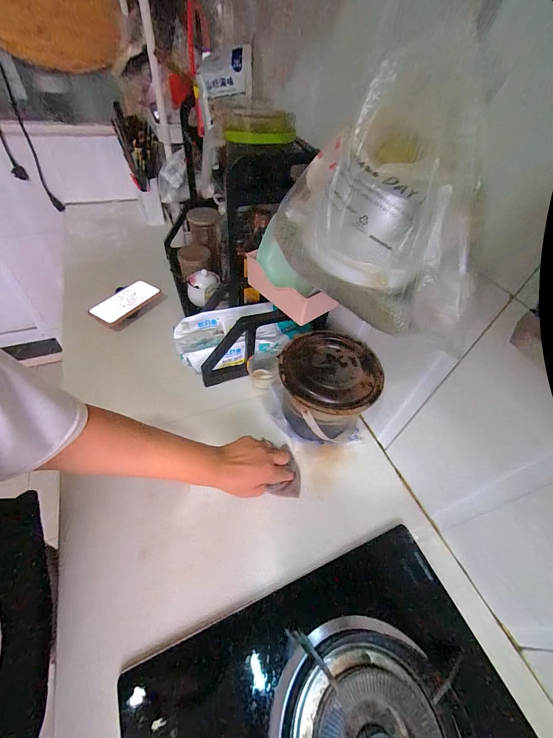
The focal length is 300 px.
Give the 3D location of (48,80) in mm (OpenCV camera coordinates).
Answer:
(-602, -761, 789)

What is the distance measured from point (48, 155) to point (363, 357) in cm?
112.3

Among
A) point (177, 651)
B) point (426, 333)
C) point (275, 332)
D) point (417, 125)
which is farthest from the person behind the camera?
point (275, 332)

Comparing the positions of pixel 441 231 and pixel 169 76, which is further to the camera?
pixel 169 76

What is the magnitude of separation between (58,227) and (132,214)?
0.962 feet

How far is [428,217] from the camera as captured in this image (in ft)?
0.82

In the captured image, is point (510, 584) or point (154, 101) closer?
point (510, 584)

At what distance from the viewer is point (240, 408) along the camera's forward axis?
591 millimetres

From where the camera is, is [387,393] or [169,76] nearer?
[387,393]

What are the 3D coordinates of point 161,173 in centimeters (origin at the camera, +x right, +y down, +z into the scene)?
(-28.1, -47.8, 73.2)

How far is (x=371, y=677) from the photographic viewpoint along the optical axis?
0.34m

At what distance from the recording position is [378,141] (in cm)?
25.4

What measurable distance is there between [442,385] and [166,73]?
832 mm

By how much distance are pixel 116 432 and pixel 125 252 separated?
38.17 inches

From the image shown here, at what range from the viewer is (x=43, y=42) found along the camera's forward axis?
0.75m

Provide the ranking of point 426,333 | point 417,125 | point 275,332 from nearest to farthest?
point 417,125, point 426,333, point 275,332

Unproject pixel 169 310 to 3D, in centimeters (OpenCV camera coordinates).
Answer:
(-28.0, -15.2, 78.2)

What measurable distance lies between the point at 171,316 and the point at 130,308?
10.1 cm

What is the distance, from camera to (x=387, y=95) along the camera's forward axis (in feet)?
0.79

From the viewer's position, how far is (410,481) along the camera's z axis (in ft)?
1.70

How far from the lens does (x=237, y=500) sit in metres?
0.48

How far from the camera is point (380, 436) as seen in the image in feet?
1.87

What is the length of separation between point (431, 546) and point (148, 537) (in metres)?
0.43
